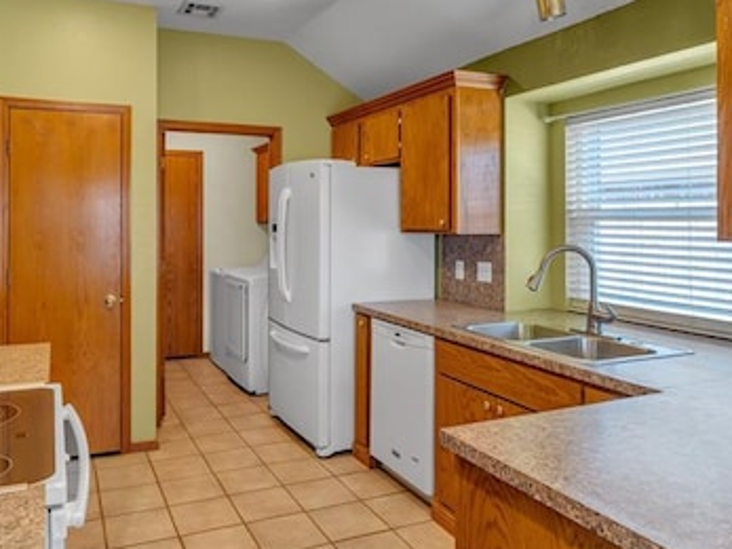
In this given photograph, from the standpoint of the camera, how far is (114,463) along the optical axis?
140 inches

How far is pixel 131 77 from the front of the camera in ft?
11.7

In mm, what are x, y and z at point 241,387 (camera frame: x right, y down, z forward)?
(-1019, 893, 5187)

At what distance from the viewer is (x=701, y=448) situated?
1.50 meters

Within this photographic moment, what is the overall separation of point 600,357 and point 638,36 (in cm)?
138

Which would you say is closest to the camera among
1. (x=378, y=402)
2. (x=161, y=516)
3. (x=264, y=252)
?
(x=161, y=516)

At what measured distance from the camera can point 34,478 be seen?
1231 mm

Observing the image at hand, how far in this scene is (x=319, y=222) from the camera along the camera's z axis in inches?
143

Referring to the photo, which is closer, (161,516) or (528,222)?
(161,516)

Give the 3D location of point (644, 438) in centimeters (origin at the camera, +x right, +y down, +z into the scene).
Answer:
(62, 36, 155)

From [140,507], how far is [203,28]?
114 inches

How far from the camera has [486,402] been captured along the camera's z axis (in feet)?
8.93

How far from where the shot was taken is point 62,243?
350cm

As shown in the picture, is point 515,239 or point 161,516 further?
point 515,239

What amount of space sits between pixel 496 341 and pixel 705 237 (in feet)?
3.47

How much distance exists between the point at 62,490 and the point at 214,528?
182 cm

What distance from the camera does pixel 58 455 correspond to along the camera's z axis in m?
1.36

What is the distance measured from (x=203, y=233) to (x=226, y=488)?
3.39 metres

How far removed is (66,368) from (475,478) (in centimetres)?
280

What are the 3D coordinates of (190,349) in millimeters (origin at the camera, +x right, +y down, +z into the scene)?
(-1741, 724, 6263)

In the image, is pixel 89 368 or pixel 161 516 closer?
pixel 161 516

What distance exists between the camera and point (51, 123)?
11.2ft

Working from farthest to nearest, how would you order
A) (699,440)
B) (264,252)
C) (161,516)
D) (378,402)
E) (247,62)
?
(264,252), (247,62), (378,402), (161,516), (699,440)
